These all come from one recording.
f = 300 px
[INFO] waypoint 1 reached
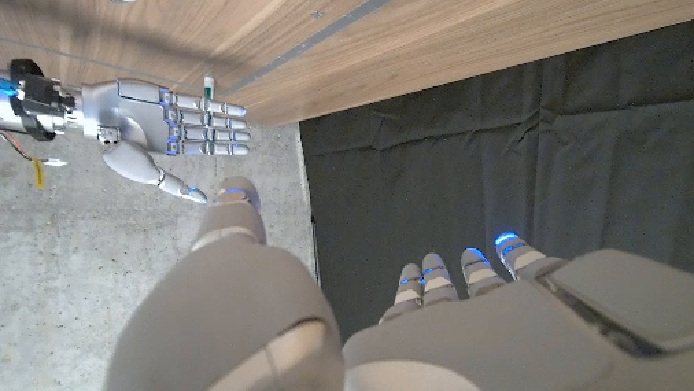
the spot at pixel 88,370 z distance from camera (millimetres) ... 665
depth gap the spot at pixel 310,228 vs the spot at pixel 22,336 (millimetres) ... 450
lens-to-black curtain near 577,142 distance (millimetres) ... 487
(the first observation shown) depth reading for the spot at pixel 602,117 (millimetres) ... 460
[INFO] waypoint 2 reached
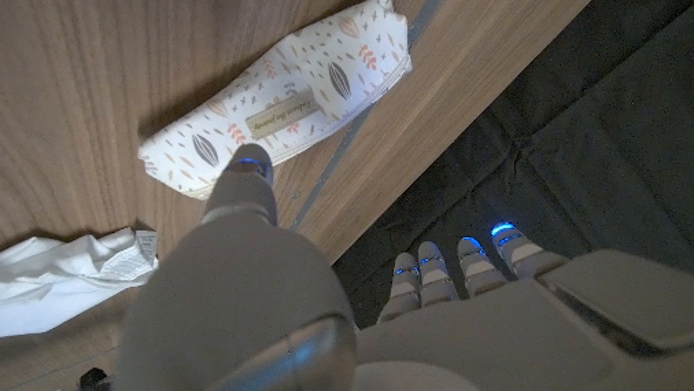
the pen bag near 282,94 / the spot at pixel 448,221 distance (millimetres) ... 533
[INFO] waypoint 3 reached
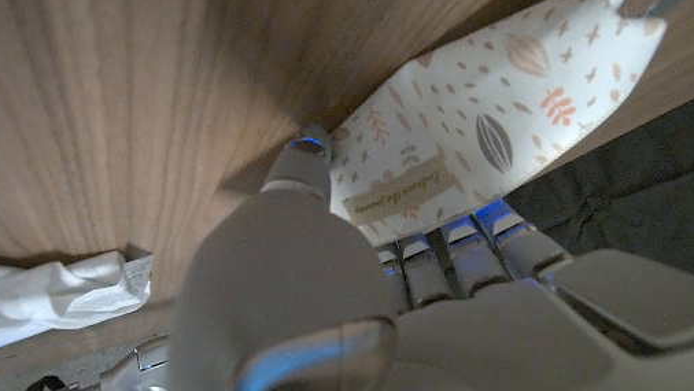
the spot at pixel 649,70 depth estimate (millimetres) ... 220
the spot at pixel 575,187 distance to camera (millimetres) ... 453
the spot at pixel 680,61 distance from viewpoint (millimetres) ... 222
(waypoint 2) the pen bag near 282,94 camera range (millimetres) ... 213
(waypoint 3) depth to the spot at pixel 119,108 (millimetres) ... 114
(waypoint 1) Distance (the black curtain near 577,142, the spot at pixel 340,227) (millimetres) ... 636
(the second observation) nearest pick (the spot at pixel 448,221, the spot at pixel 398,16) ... spot at pixel 398,16
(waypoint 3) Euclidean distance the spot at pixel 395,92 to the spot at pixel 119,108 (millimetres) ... 101
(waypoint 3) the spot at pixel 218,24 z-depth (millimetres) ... 98
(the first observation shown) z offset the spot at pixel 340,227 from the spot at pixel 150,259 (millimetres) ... 207
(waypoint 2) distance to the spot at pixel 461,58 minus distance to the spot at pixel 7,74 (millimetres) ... 180
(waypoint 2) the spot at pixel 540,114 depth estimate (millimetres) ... 504
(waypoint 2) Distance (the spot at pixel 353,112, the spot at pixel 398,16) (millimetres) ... 61
